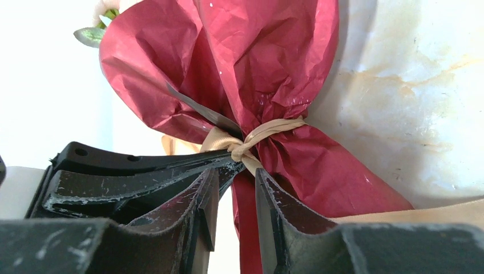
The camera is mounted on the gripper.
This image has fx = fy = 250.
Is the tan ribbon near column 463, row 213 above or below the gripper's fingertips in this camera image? Below
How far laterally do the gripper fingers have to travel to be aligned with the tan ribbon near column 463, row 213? Right: 12.3 centimeters
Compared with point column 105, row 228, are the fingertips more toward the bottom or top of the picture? Top
